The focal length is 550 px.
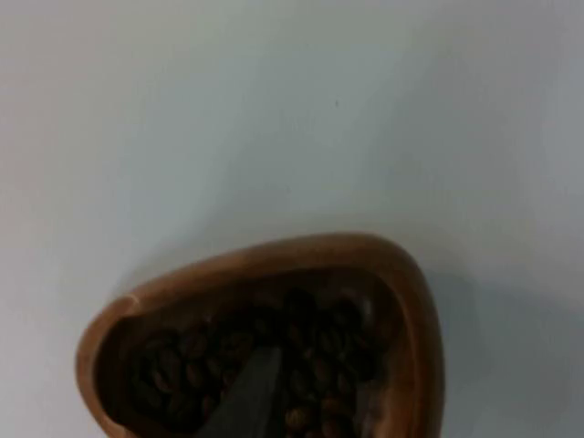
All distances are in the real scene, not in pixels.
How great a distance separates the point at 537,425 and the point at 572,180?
6.7cm

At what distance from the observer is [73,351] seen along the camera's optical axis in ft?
0.518

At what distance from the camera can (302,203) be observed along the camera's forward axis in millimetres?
158

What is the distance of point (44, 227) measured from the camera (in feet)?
0.532

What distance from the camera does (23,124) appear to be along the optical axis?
6.51 inches

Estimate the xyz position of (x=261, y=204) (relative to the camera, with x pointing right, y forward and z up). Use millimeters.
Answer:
(-8, 159, 9)

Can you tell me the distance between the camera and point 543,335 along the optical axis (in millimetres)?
150

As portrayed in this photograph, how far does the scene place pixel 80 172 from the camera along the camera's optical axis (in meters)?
0.163

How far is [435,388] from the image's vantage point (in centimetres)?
14.7

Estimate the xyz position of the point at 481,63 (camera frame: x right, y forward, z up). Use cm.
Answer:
(5.3, 15.6, 4.8)

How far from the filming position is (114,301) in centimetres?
15.2

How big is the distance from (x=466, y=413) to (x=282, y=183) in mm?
80

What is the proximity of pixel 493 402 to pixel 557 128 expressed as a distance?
0.078 metres

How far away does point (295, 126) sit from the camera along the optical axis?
161mm

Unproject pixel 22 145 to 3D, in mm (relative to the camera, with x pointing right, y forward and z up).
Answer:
(-79, 165, 26)

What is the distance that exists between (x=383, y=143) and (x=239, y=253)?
51 millimetres

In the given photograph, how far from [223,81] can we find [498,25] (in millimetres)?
78
